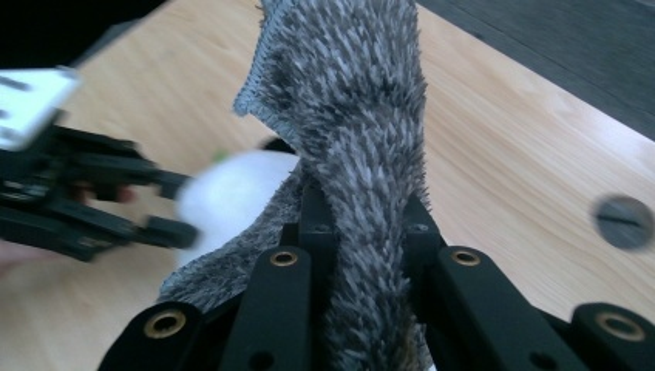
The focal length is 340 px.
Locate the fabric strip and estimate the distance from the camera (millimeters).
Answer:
(363, 203), 78 millimeters

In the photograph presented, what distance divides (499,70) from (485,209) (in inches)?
6.11

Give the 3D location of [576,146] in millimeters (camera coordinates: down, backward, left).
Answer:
(-36, -310, -233)

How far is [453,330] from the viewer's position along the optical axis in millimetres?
62

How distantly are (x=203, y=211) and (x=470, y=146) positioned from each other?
247mm

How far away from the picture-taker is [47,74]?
184mm

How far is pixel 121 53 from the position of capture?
0.419 metres

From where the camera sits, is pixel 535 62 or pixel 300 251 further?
pixel 535 62

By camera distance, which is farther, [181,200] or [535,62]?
[535,62]

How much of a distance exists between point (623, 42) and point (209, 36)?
52.30 inches

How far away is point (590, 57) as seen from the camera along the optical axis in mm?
1082

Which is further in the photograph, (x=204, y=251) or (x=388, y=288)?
(x=204, y=251)

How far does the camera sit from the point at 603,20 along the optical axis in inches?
44.38

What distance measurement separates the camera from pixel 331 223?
0.080m

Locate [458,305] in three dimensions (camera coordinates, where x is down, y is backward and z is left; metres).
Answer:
(0.022, -0.061, -0.024)

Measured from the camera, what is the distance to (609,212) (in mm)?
286

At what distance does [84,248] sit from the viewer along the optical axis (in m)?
0.203
